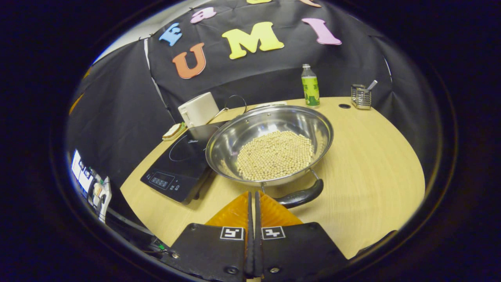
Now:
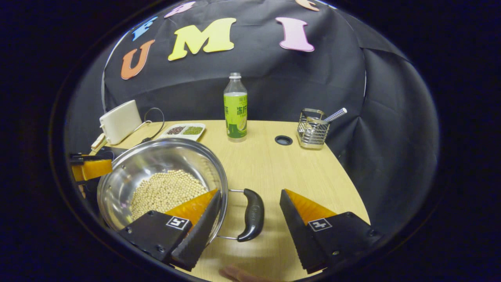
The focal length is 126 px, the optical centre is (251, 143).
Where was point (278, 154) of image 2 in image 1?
[345, 113]
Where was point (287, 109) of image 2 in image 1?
[338, 89]
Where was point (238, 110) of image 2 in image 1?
[314, 86]
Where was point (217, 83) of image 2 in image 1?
[282, 73]
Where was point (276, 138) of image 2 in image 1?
[339, 105]
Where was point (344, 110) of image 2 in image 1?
[375, 81]
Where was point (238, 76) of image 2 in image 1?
[308, 66]
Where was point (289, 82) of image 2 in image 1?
[334, 67]
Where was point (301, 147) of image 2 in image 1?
[357, 108]
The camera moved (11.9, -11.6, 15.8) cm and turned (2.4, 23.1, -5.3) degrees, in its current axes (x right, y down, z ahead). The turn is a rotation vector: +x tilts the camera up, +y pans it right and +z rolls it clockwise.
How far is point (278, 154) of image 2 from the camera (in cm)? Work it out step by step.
In image 1: (345, 113)
Lens distortion: too large to triangulate
Depth by eye ≈ 32.0 cm
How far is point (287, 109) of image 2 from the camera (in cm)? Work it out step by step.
In image 1: (338, 89)
Lens distortion: too large to triangulate
Depth by eye ≈ 59.3 cm
